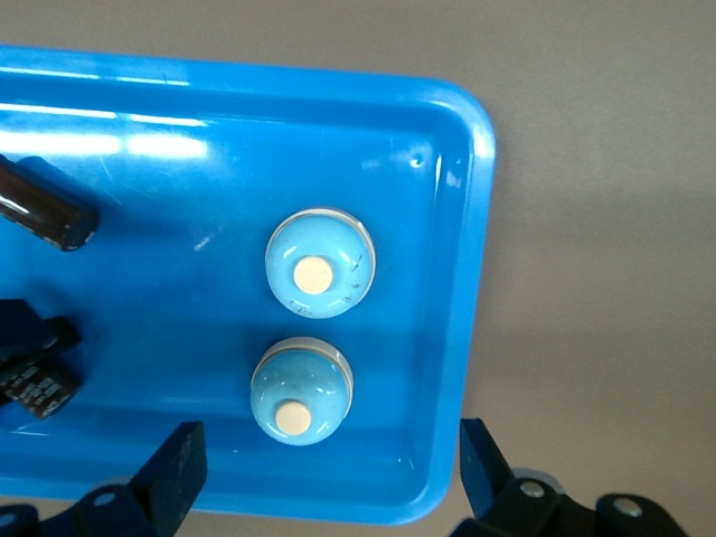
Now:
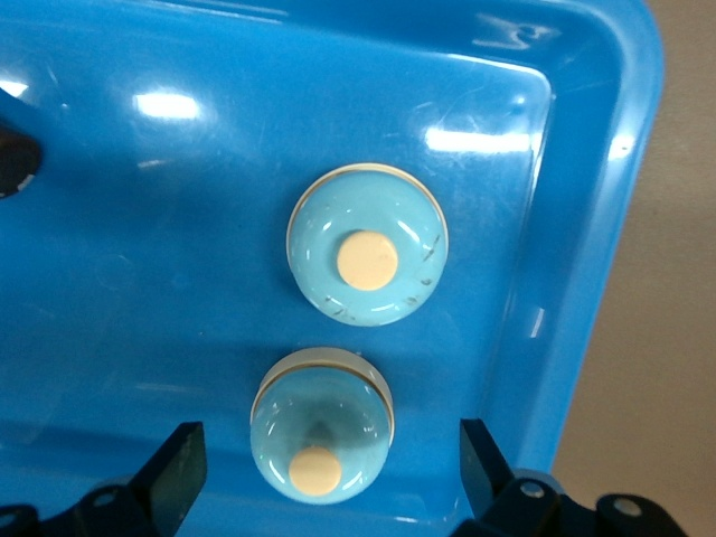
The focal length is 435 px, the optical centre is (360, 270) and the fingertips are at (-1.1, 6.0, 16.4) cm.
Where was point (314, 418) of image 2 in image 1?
[290, 383]
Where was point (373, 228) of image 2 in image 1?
[315, 254]
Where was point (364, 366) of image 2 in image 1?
[326, 347]
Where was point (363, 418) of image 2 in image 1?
[324, 382]
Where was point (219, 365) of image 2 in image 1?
[229, 352]
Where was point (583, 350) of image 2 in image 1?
[470, 325]
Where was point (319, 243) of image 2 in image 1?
[283, 265]
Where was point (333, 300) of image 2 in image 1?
[296, 302]
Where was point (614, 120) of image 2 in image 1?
[470, 171]
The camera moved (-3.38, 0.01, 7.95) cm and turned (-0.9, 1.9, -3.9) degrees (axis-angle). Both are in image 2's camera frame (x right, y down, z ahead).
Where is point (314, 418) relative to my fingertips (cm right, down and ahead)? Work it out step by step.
Same point in image 1: (290, 383)
Lens distortion: small
With the camera's turn undone = (290, 383) rotated by (0.9, -1.9, 3.9) degrees = (268, 371)
Parallax in y = 371 − 418 = -47 px
Pixels from centre = 371 − 270 = 101 px
Depth = (focal length × move down − pixels from centre × move ahead) ÷ parallax = (435 × 0.01 − 101 × 7.95) ÷ (-47) = (4.35 − 802.95) ÷ (-47) = -798.6 ÷ (-47) = 17.0 cm
Right of the camera = (x − centre x) × depth ÷ focal length = (314 − 360) × 17.0 ÷ 435 = -1.8 cm
Down from the camera = (y − centre y) × depth ÷ focal length = (418 − 270) × 17.0 ÷ 435 = 5.8 cm
Offset = (right, down, depth) − fingertips = (-1.8, 5.8, 17.0) − (-1.1, 6.0, 16.4) = (-0.7, -0.2, 0.6) cm
Is that point where the fingertips would close? maybe
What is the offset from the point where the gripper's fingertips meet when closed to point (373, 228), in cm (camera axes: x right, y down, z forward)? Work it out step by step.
Same point in image 1: (315, 254)
Lens distortion: small
With the camera's turn undone = (315, 254) rotated by (0.9, -1.9, 3.9) degrees = (302, 244)
Parallax in x = 302 − 373 = -71 px
Pixels from centre = 302 − 360 = -58 px
Depth = (focal length × move right − pixels from centre × move ahead) ÷ parallax = (435 × (-3.38) − (-58) × 7.95) ÷ (-71) = (-1470.3 − (-461.1)) ÷ (-71) = -1009.2 ÷ (-71) = 14.2 cm
Right of the camera = (x − centre x) × depth ÷ focal length = (373 − 360) × 14.2 ÷ 435 = 0.4 cm
Down from the camera = (y − centre y) × depth ÷ focal length = (228 − 270) × 14.2 ÷ 435 = -1.4 cm
Offset = (right, down, depth) − fingertips = (0.4, -1.4, 14.2) − (-1.1, 6.0, 16.4) = (1.5, -7.4, -2.2) cm
Is that point where the fingertips would close? no
